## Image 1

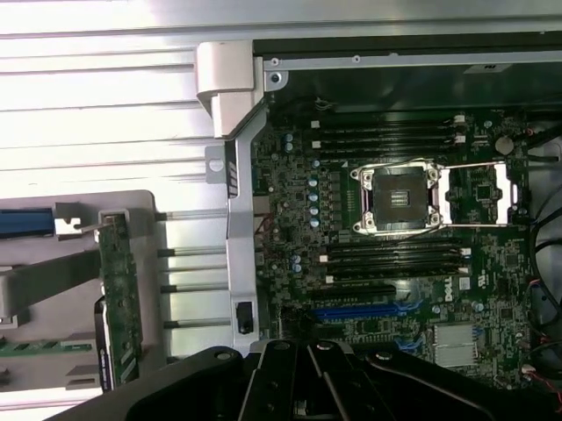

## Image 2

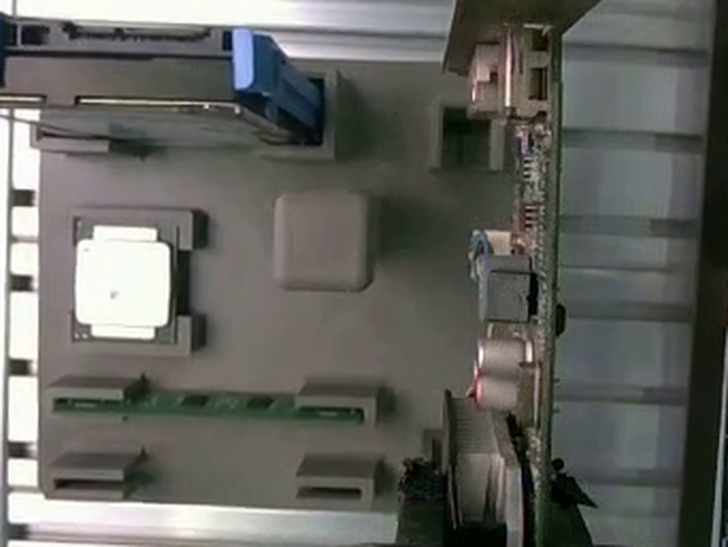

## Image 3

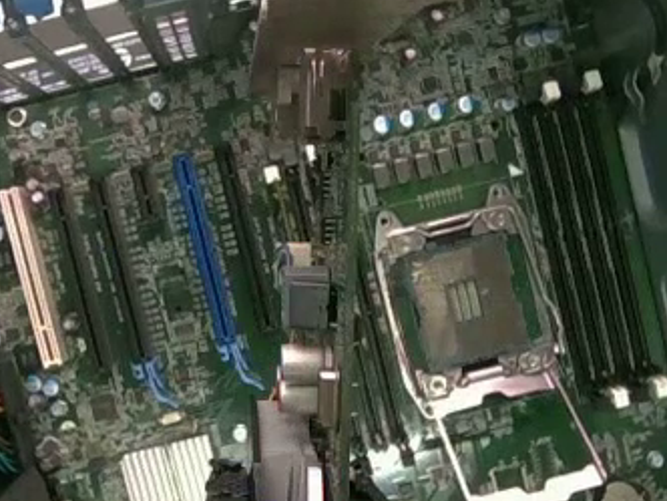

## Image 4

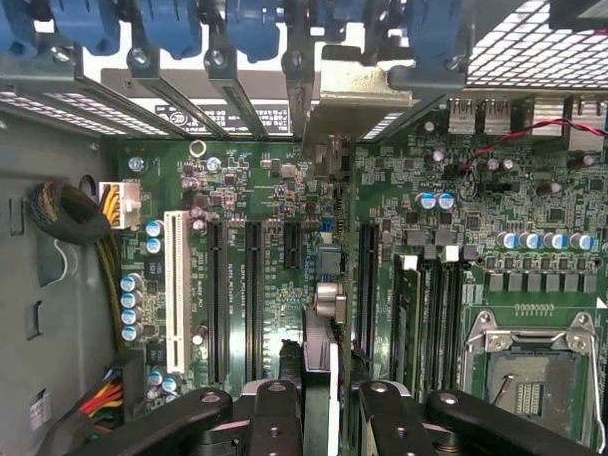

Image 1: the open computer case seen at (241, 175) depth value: 22.5 centimeters
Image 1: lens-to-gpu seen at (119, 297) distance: 31.6 centimeters
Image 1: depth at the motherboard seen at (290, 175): 35.9 centimeters
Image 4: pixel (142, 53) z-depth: 10.1 centimeters
